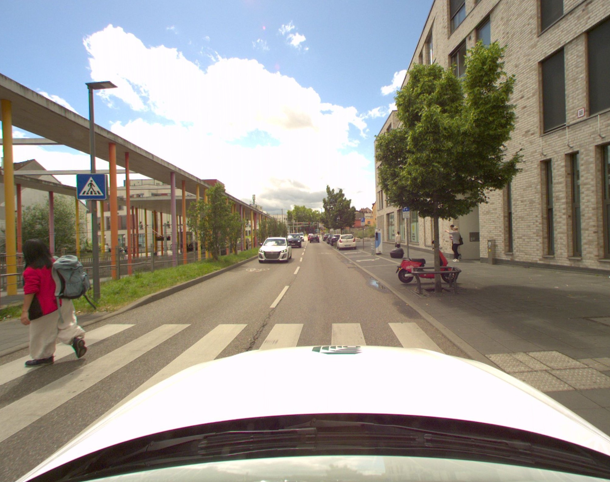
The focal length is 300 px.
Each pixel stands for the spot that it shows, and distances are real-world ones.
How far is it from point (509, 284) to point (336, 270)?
680 cm

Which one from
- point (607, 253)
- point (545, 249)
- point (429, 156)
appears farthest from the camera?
point (545, 249)

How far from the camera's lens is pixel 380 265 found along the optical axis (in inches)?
549

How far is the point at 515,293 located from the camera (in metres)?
6.43

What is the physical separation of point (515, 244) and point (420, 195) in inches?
251

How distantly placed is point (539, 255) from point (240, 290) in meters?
10.1

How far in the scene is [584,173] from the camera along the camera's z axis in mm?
7976

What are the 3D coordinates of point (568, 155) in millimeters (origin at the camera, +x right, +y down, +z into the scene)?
(8333, -2674, 8559)

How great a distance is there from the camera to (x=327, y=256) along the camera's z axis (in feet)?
69.9

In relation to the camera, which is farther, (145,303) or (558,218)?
(558,218)

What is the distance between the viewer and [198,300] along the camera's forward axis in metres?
7.54

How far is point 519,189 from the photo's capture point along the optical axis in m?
10.4

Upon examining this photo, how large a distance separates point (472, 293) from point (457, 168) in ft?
10.3

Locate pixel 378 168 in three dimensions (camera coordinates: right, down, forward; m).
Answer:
(2.15, -2.07, 8.39)

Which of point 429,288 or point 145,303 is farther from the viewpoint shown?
point 429,288

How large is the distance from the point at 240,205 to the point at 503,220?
31344 millimetres

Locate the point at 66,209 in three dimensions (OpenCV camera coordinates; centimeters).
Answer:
(-3117, -417, 4230)

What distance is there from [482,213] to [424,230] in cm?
767

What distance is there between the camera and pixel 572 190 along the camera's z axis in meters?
8.59

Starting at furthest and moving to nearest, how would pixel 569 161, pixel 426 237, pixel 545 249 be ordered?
1. pixel 426 237
2. pixel 545 249
3. pixel 569 161

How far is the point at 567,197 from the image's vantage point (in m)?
8.58

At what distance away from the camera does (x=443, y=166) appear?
6.77 m

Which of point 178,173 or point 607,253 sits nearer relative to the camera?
point 607,253
